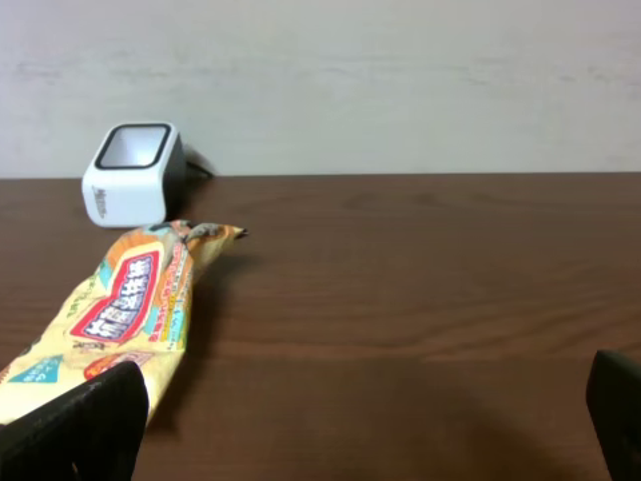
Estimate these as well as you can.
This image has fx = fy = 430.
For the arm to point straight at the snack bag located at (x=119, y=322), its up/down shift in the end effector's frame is 109 mm down.
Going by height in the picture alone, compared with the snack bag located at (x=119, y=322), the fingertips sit lower.
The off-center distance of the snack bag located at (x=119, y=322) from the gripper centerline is 170 mm left.
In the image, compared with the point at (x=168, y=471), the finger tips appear higher.
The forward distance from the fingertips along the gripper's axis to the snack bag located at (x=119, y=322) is 180 mm.
